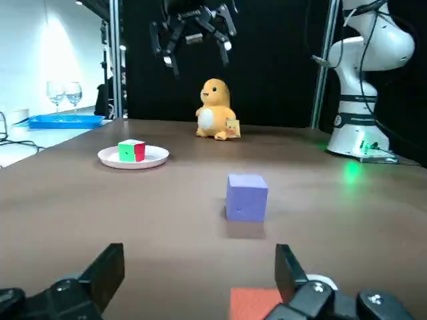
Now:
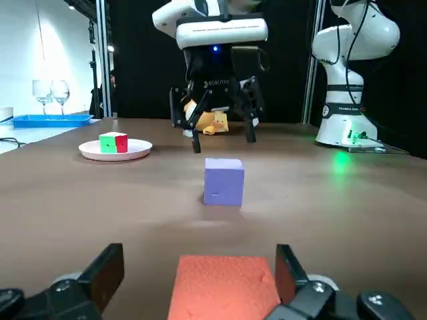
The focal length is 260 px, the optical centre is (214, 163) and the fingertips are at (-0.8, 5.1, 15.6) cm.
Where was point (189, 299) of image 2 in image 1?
out of view
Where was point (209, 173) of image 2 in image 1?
[233, 191]
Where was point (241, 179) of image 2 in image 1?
[264, 197]
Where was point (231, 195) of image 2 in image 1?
[254, 211]
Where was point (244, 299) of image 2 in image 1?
out of view
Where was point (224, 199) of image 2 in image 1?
[247, 215]
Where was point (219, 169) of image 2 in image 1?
[243, 187]
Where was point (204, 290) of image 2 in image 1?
out of view
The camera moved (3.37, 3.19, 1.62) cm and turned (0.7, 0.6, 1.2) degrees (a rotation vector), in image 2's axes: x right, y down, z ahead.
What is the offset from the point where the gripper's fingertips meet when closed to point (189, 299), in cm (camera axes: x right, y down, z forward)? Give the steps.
Same point in image 1: out of view, so can't triangulate
Depth by eye ~ 14.2 cm
Right of the camera = (x - centre x) * depth / focal length = (189 - 214) * 14.2 / 260 = -1.4 cm
Down from the camera = (y - centre y) * depth / focal length = (299 - 163) * 14.2 / 260 = 7.4 cm
From the fingertips = (right, down, depth) - fingertips = (-1.4, 7.4, 14.2) - (-0.8, 5.1, 15.6) = (-0.6, 2.3, -1.4) cm
Would the fingertips close on that exact spot? no
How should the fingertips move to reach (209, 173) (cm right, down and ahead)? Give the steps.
Same point in image 1: (233, 191)
Lens distortion: small
With the camera's turn undone = (233, 191) rotated by (-0.7, -0.6, -1.2) degrees = (231, 194)
Parallax in x = 231 - 209 = 22 px
Pixels from centre = 231 - 214 = 17 px
Depth = (focal length * move right - pixels from centre * move ahead) / parallax = (260 * 3.37 - 17 * 1.62) / 22 = (876.2 - 27.54) / 22 = 848.66 / 22 = 38.6 cm
Right of the camera = (x - centre x) * depth / focal length = (209 - 214) * 38.6 / 260 = -0.7 cm
Down from the camera = (y - centre y) * depth / focal length = (173 - 163) * 38.6 / 260 = 1.5 cm
From the fingertips = (right, down, depth) - fingertips = (-0.7, 1.5, 38.6) - (-0.8, 5.1, 15.6) = (0.1, -3.6, 23.0) cm
Would the fingertips close on that exact spot? no
